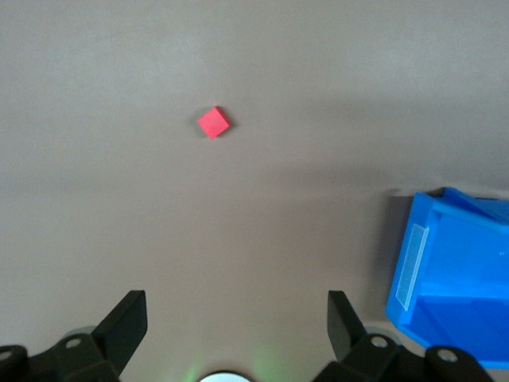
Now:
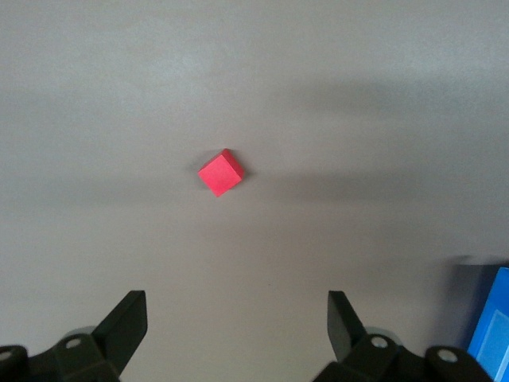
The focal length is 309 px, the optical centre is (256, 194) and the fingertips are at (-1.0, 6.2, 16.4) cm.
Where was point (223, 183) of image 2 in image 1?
[215, 128]
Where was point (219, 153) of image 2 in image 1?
[212, 108]
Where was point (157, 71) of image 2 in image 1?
[166, 47]
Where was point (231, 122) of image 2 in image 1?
[221, 86]
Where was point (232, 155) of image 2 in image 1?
[222, 110]
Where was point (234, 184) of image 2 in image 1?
[223, 129]
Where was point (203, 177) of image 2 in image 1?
[200, 124]
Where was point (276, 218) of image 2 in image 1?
[255, 159]
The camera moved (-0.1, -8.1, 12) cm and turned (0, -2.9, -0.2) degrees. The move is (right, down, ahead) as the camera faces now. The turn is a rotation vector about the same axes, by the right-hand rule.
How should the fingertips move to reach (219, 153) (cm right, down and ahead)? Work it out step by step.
Same point in image 1: (212, 108)
Lens distortion: small
With the camera's turn undone = (212, 108) rotated by (0, 2.9, 0.2) degrees = (228, 108)
Parallax in y = 108 - 153 = -45 px
Pixels from centre = 108 - 194 = -86 px
Depth = (focal length * move down - pixels from centre * move ahead) / parallax = (309 * (-8.1) - (-86) * 12) / (-45) = (-2502.9 - (-1032)) / (-45) = -1470.9 / (-45) = 32.7 cm
Right of the camera = (x - centre x) * depth / focal length = (219 - 256) * 32.7 / 309 = -3.9 cm
Down from the camera = (y - centre y) * depth / focal length = (153 - 194) * 32.7 / 309 = -4.3 cm
From the fingertips = (right, down, depth) - fingertips = (-3.9, -4.3, 32.7) - (-1.0, 6.2, 16.4) = (-2.9, -10.5, 16.3) cm
Would the fingertips close on that exact spot? no
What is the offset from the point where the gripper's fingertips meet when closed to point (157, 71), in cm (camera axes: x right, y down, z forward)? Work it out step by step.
Same point in image 1: (166, 47)
Lens distortion: small
With the camera's turn undone = (166, 47) rotated by (0, 2.9, 0.2) degrees = (183, 49)
Parallax in x = 183 - 157 = 26 px
Pixels from centre = 183 - 256 = -73 px
Depth = (focal length * move right - pixels from centre * move ahead) / parallax = (309 * (-0.1) - (-73) * 12) / 26 = (-30.9 - (-876)) / 26 = 845.1 / 26 = 32.5 cm
Right of the camera: about -10.6 cm
Down from the camera: about -13.1 cm
From the fingertips = (right, down, depth) - fingertips = (-10.6, -13.1, 32.5) - (-1.0, 6.2, 16.4) = (-9.6, -19.3, 16.1) cm
Would the fingertips close on that exact spot? no
